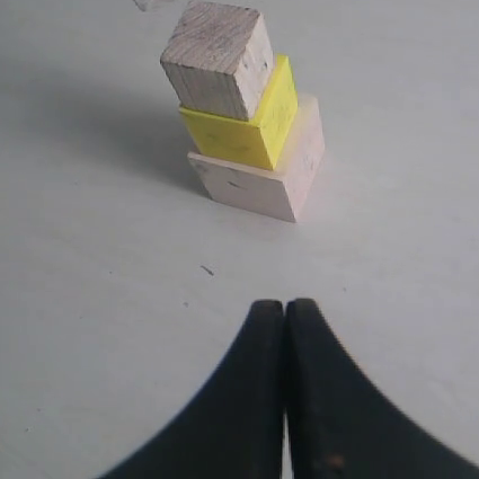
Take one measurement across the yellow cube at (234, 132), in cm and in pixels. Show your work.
True size ≈ 8.1 cm
Opposite edges: (200, 151), (296, 101)
Size in the image = √((296 − 200)² + (151 − 101)²) = 108 px
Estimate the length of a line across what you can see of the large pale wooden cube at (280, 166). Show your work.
True size ≈ 10.7 cm
Opposite edges: (215, 201), (323, 144)
Size in the image = √((323 − 215)² + (201 − 144)²) = 122 px
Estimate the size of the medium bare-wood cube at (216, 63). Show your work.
True size ≈ 6.8 cm
Opposite edges: (205, 112), (230, 6)
Size in the image = √((230 − 205)² + (112 − 6)²) = 109 px
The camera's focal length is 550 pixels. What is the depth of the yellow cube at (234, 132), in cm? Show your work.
Depth = focal length × true size ÷ size in the image = 550 × 8.1 ÷ 108 = 41.2 cm
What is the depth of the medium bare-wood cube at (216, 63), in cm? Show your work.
Depth = focal length × true size ÷ size in the image = 550 × 6.8 ÷ 109 = 34.3 cm
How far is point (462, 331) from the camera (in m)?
0.410
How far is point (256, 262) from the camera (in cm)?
46.4
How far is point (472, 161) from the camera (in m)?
0.471
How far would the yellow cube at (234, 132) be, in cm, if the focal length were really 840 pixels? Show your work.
Depth = focal length × true size ÷ size in the image = 840 × 8.1 ÷ 108 = 63.0 cm
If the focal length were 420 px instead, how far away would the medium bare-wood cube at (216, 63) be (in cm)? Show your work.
Depth = focal length × true size ÷ size in the image = 420 × 6.8 ÷ 109 = 26.2 cm
